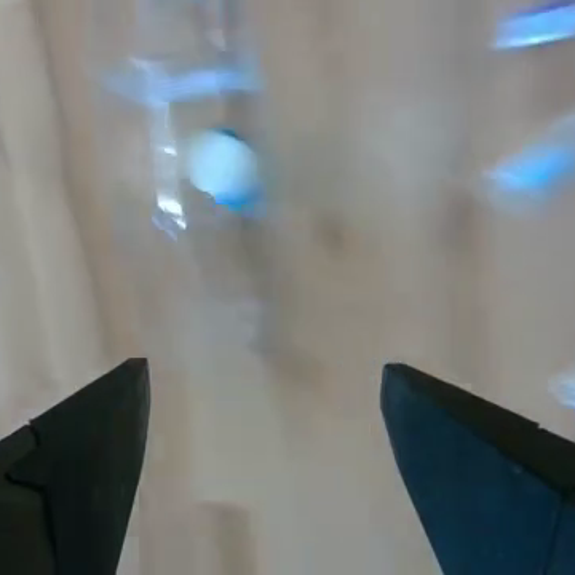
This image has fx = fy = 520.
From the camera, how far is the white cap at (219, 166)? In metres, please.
0.327 m.
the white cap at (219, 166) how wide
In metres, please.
0.045 m.
